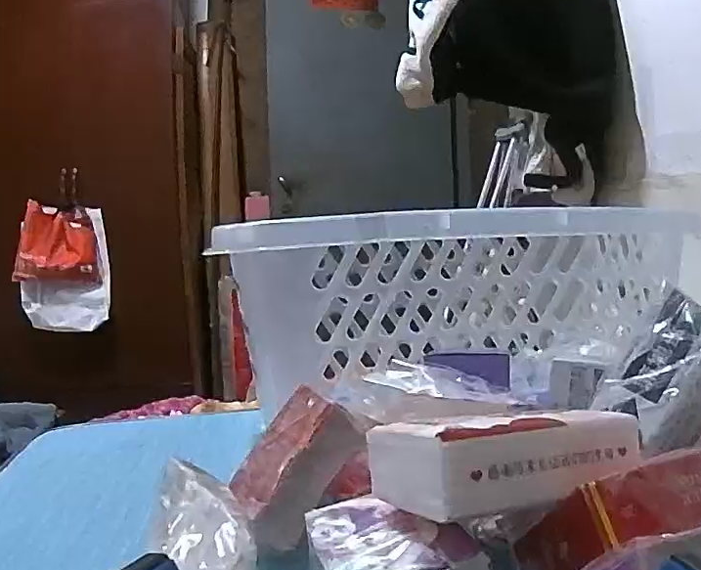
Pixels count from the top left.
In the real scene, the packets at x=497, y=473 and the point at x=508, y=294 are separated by 20 cm, point to point.
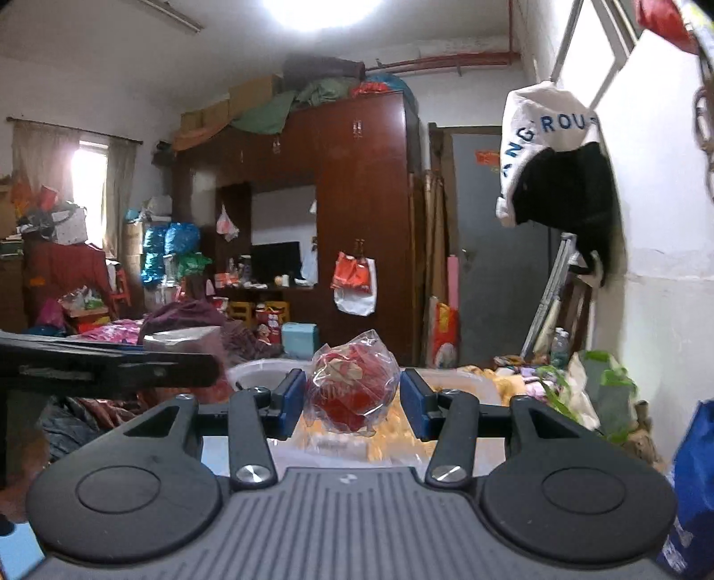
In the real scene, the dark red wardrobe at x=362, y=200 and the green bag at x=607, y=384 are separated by 222 cm, point to point.
